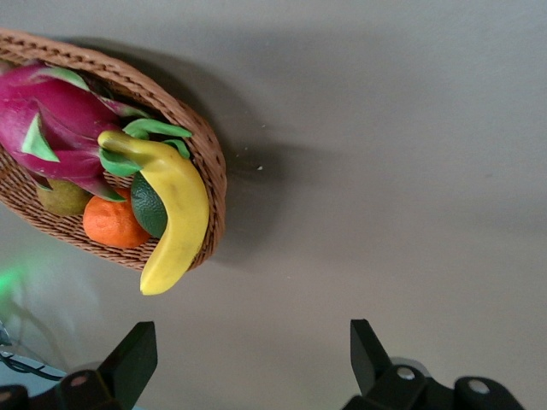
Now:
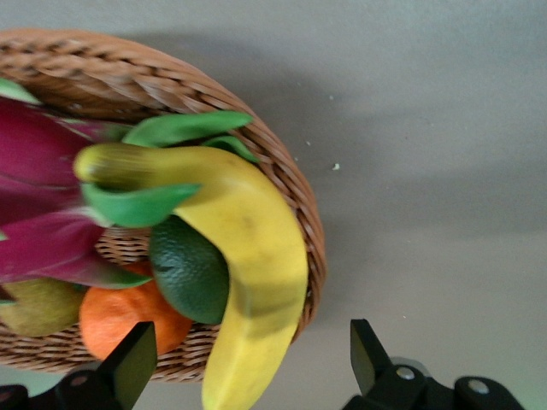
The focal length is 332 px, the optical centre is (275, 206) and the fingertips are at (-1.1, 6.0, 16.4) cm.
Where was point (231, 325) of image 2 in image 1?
[162, 239]
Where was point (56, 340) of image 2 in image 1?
[67, 221]
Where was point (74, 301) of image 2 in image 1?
[83, 200]
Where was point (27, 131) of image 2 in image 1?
[80, 104]
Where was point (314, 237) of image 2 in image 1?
[218, 206]
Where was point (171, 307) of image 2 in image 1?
[136, 220]
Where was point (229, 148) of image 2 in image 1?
[176, 147]
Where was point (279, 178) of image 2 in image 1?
[204, 168]
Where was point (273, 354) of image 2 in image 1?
[181, 262]
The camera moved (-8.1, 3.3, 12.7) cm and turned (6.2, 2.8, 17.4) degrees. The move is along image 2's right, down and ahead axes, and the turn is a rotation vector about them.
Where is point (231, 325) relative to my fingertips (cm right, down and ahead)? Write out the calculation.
Same point in image 1: (162, 239)
Lens distortion: small
Without the rotation = (162, 239) rotated by (-6.2, -2.8, -17.4) degrees = (162, 313)
Parallax in x = 162 - 231 = -69 px
Pixels from centre = 162 - 275 = -113 px
Depth = (focal length * move right - pixels from centre * move ahead) / parallax = (332 * (-8.1) - (-113) * 12.7) / (-69) = (-2689.2 - (-1435.1)) / (-69) = -1254.1 / (-69) = 18.2 cm
Right of the camera = (x - centre x) * depth / focal length = (231 - 275) * 18.2 / 332 = -2.4 cm
Down from the camera = (y - centre y) * depth / focal length = (325 - 206) * 18.2 / 332 = 6.5 cm
From the fingertips = (right, down, depth) - fingertips = (-2.4, 6.5, 18.2) - (-1.1, 6.0, 16.4) = (-1.3, 0.5, 1.8) cm
If I closed now, would that point be between the fingertips? no
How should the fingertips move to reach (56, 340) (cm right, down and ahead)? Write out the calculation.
Same point in image 1: (67, 221)
Lens distortion: small, but the parallax is too slight for a reliable depth
Depth: about 27.0 cm
Right of the camera: about -18.0 cm
Down from the camera: about 11.1 cm
From the fingertips = (right, down, depth) - fingertips = (-18.0, 11.1, 27.0) - (-1.1, 6.0, 16.4) = (-16.9, 5.1, 10.6) cm
If I closed now, would that point be between the fingertips? no
